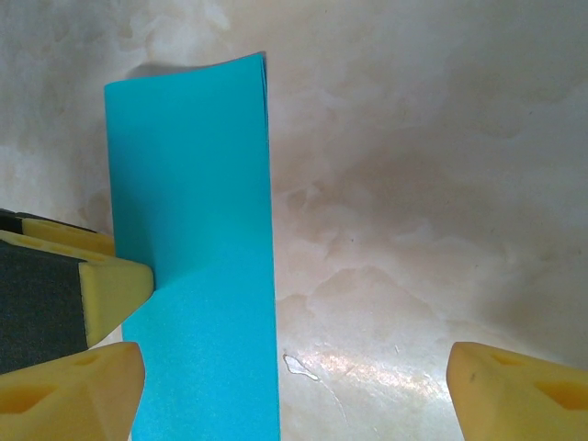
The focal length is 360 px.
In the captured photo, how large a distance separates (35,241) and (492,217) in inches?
6.78

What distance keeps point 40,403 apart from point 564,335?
121mm

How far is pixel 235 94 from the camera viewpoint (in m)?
0.150

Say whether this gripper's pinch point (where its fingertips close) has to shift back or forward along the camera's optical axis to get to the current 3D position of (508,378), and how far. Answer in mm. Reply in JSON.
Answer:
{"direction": "back", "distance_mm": 23}

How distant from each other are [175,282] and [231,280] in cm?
3.4

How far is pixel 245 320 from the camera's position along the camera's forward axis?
0.158m

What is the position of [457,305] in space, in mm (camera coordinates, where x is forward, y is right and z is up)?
(109, 50, -25)

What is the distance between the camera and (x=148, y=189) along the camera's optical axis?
180mm

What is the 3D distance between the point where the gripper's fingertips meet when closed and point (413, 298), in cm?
4.6

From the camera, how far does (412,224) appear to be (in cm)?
11.4

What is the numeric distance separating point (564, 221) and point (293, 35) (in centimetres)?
10.6

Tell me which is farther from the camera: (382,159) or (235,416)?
(235,416)

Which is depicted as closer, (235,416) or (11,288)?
(11,288)

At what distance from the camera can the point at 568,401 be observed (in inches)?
2.82

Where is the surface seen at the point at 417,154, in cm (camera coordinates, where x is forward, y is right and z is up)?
(11.1, 3.8, 2.1)

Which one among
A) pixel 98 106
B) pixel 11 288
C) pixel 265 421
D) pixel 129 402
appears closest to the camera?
pixel 129 402

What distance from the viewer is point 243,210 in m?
0.153

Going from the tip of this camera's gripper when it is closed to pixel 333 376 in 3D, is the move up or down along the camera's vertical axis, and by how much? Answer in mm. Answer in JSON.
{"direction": "down", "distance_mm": 23}

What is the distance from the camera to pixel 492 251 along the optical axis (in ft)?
0.335

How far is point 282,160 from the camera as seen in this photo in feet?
0.460

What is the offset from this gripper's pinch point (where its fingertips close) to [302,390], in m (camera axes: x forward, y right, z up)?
(0.053, 0.003, -0.032)

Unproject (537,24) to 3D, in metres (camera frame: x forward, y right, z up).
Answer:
(0.091, 0.062, 0.051)

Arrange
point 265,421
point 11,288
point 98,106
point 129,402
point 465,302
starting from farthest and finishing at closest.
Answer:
1. point 98,106
2. point 265,421
3. point 11,288
4. point 465,302
5. point 129,402

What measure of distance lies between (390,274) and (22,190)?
30.5 centimetres

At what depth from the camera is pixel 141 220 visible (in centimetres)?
18.4

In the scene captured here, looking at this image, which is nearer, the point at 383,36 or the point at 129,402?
the point at 129,402

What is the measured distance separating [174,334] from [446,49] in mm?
167
